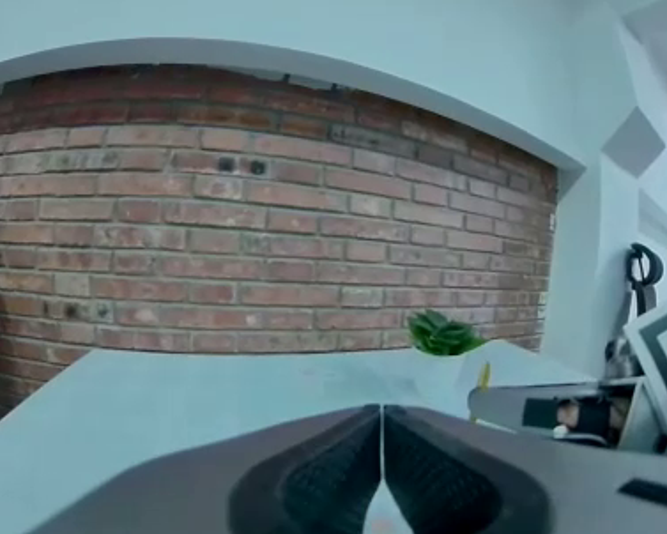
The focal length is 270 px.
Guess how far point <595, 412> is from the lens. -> 4 inches
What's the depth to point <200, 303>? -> 23 inches
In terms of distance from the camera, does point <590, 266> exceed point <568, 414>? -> yes
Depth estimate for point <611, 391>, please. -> 4 inches
